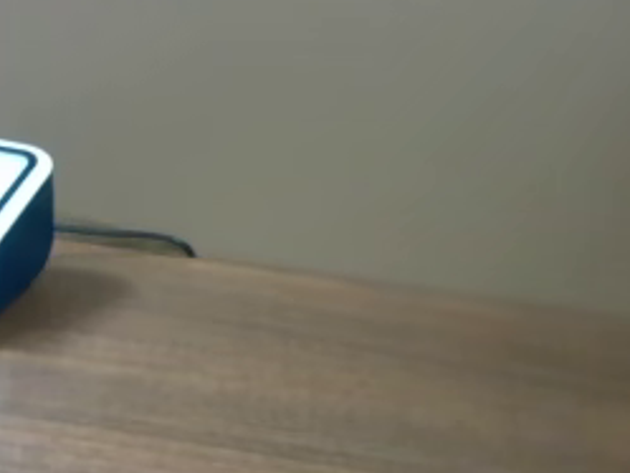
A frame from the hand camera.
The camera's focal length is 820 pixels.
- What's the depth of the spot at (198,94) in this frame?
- 60.0 centimetres.
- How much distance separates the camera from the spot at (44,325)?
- 51.7 centimetres.
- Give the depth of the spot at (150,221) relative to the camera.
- 64.0 centimetres.
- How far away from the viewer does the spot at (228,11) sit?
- 57.6 centimetres.
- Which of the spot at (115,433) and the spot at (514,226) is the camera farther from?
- The spot at (514,226).
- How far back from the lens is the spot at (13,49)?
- 60.1 centimetres.
